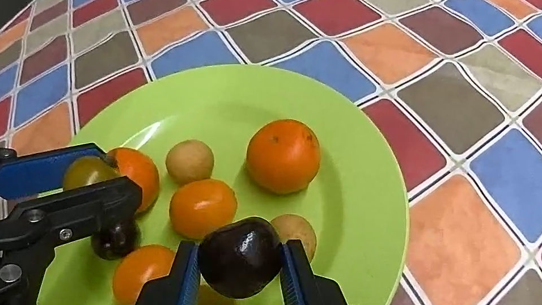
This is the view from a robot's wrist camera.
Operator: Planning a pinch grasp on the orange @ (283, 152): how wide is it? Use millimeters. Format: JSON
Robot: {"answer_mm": 39}
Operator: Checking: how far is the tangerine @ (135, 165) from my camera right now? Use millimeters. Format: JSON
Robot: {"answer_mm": 186}
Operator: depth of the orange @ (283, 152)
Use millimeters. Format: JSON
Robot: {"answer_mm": 174}
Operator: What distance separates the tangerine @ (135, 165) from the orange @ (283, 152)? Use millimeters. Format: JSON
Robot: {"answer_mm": 80}
